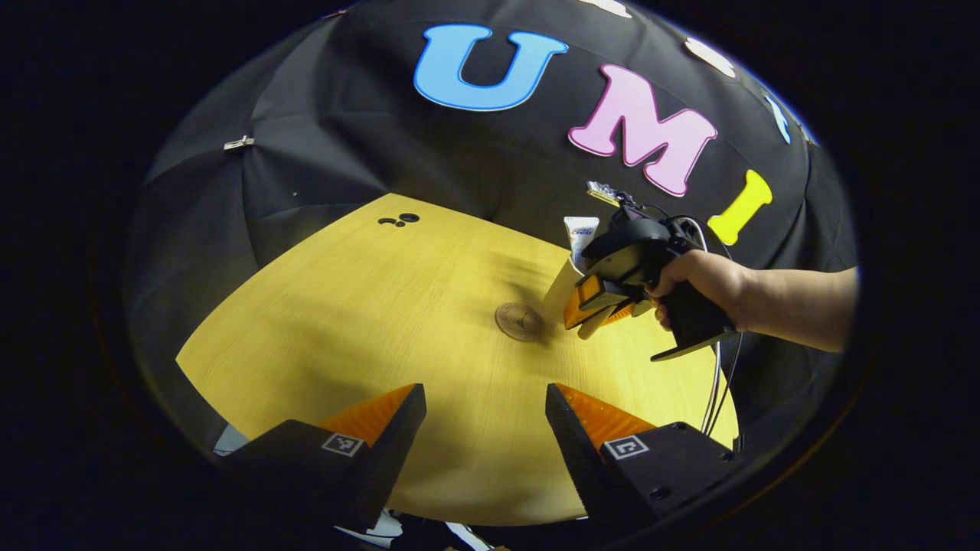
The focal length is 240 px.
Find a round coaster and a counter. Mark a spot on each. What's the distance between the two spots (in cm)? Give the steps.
Round coaster: at (519, 321), depth ~ 39.3 cm
Counter: at (368, 305), depth ~ 32.0 cm
Difference in the image plane ~ 22.5 cm
Depth difference = 39.3 - 32.0 = 7.3 cm
Distance = sqrt(difference in the image plane**2 + depth difference**2) = sqrt(22.5**2 + 7.3**2) = 23.7 cm
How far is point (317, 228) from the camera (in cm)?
55.0
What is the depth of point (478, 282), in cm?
44.6
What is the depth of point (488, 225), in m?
0.660
